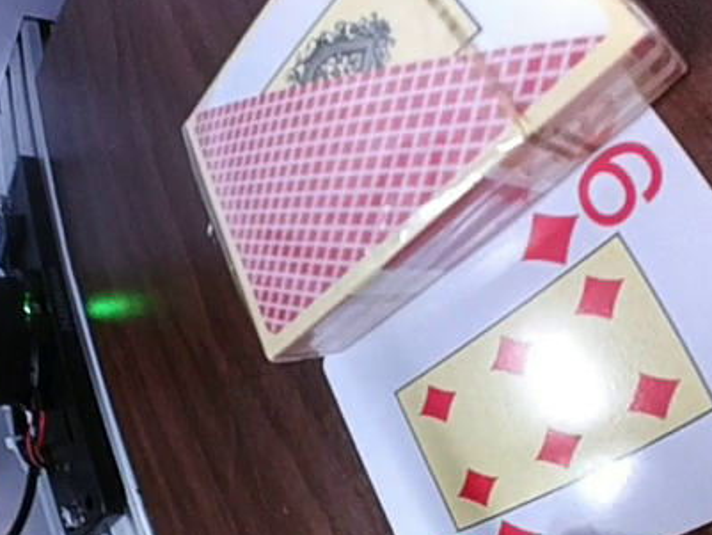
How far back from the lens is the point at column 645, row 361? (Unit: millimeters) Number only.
86
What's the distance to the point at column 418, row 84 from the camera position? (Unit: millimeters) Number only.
91
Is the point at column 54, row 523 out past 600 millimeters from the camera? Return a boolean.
False
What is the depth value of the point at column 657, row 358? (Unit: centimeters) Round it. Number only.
8
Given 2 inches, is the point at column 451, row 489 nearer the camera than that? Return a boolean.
False
